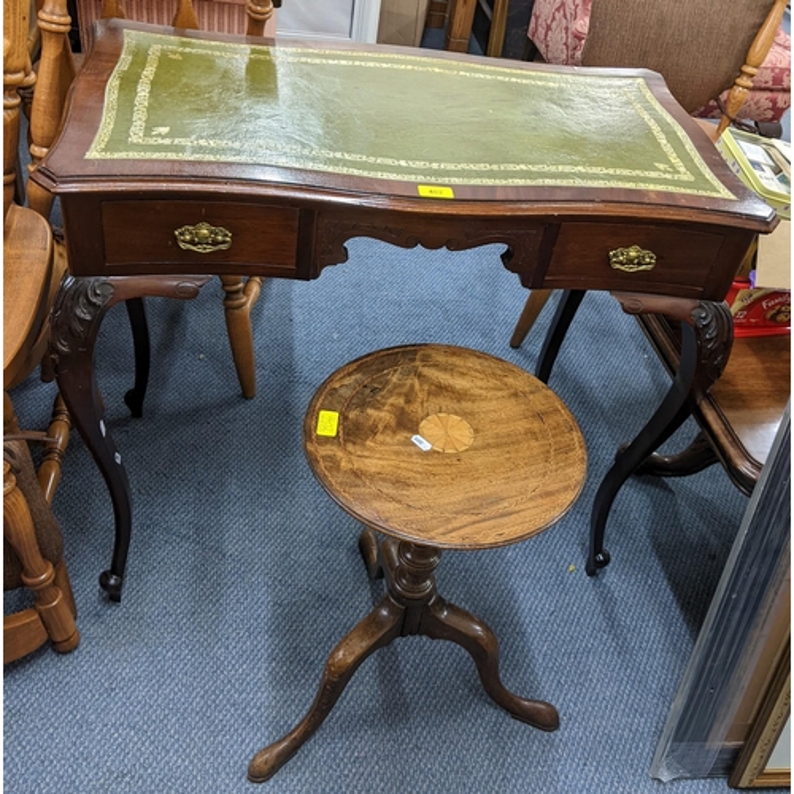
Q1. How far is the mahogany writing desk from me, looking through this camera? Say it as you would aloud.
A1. one hundred forty-eight centimetres

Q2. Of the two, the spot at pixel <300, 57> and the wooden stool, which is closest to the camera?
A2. the wooden stool

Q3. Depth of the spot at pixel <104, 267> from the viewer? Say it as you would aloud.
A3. one hundred fifty centimetres

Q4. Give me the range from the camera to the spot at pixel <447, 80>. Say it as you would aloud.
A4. one hundred seventy-three centimetres

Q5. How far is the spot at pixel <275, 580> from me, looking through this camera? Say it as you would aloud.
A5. one hundred eighty-five centimetres

